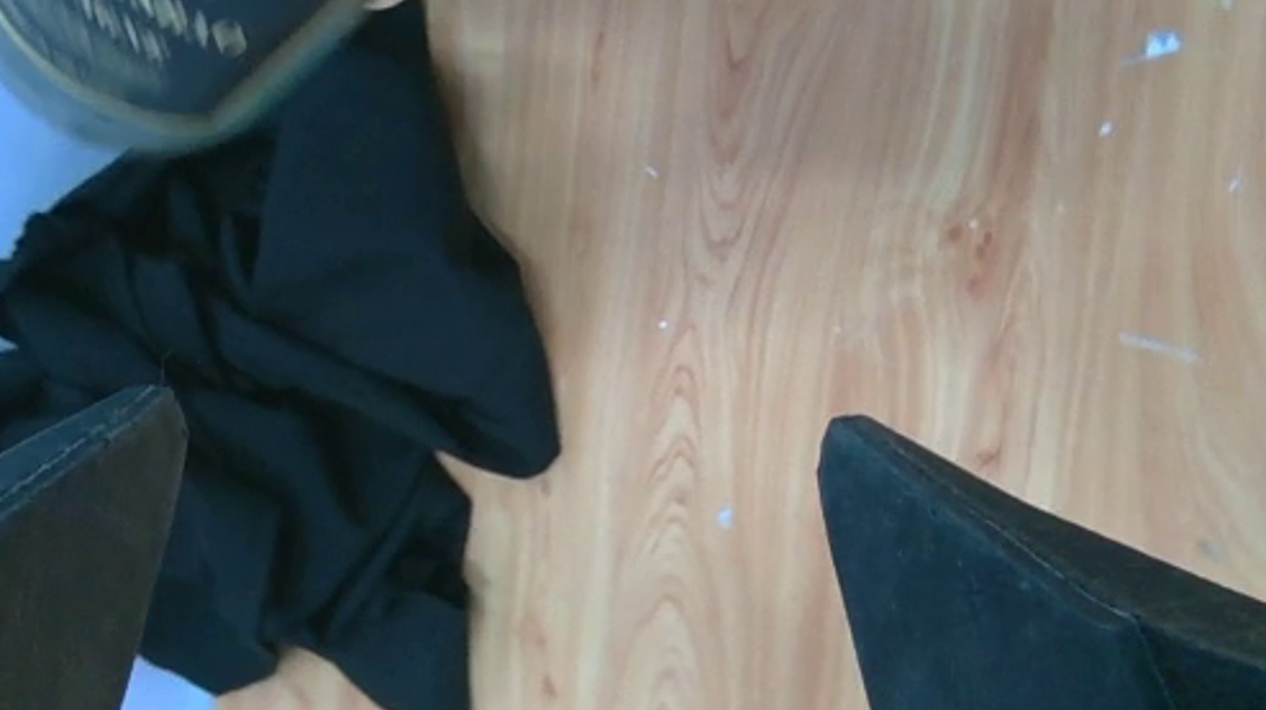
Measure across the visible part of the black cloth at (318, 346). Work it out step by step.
True span ≈ 26.9 cm
Edge pixels: (15, 249), (554, 423)
Apparent span = √((554 − 15)² + (423 − 249)²) = 566 px
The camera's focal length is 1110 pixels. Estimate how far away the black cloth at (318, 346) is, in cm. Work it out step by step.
Depth = focal length × true span / apparent span = 1110 × 26.9 / 566 = 52.8 cm
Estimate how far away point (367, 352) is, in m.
0.52
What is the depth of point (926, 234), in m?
0.39
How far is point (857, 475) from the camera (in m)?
0.13
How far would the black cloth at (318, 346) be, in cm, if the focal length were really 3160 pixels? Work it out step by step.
Depth = focal length × true span / apparent span = 3160 × 26.9 / 566 = 150.2 cm
